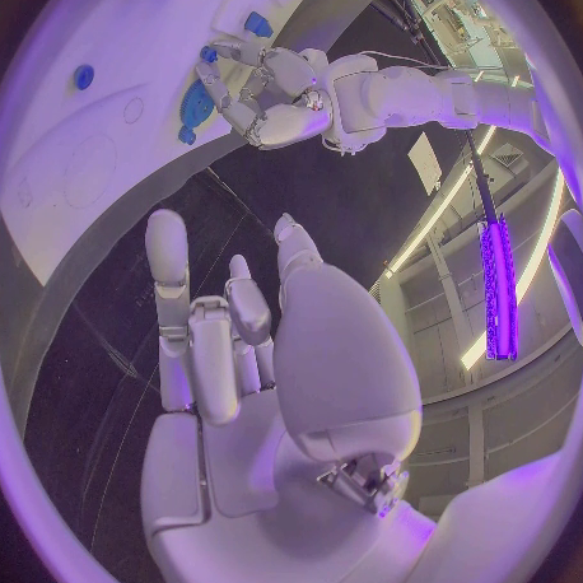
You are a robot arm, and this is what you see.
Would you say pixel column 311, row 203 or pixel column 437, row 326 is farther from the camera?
pixel column 437, row 326
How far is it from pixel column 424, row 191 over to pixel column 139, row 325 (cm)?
168.8
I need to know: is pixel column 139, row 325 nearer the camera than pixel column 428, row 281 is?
yes
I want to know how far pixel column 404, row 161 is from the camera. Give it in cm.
82.4
